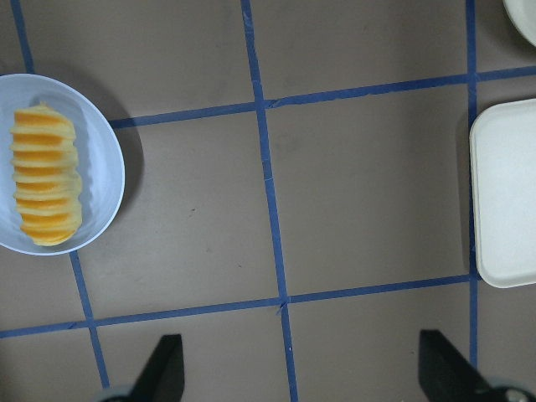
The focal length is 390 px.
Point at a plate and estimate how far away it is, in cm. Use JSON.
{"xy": [101, 167], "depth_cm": 44.5}
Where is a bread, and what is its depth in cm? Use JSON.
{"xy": [47, 179], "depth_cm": 40.6}
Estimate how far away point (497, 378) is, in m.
0.515
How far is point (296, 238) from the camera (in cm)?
47.0
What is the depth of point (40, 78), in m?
0.402
